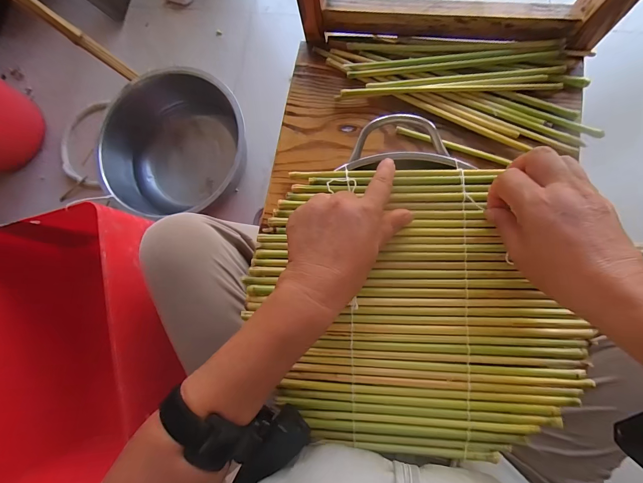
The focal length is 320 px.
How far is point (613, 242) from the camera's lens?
21.0 centimetres

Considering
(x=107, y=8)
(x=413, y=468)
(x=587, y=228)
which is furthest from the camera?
(x=107, y=8)

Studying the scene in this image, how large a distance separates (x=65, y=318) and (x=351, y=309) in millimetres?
493

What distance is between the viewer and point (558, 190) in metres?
0.224

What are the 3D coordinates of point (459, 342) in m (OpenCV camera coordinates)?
(0.125, 0.092, 0.288)

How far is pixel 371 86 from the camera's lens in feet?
1.334

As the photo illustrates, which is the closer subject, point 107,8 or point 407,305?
point 407,305

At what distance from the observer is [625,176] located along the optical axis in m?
0.843

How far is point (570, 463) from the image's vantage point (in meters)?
0.320

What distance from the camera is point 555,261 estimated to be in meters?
0.223

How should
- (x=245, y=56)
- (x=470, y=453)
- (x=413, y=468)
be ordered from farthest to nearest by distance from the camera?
(x=245, y=56) > (x=470, y=453) > (x=413, y=468)

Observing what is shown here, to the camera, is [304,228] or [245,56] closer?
[304,228]

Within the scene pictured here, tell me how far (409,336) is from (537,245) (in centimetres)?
13.2

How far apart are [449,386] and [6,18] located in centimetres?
165.5

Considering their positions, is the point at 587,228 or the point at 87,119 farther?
the point at 87,119

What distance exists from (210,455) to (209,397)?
40mm

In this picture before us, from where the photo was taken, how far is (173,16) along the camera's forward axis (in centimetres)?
103.4

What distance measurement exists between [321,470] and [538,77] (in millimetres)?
472

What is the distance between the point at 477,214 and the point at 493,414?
0.177 metres

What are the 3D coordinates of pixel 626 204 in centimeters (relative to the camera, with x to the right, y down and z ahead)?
(80.8, -9.7, 84.3)

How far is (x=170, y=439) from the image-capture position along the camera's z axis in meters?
0.229

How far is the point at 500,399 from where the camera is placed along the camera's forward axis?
278 millimetres

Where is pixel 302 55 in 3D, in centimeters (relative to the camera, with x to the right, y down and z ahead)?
(-2.7, -25.8, 44.0)
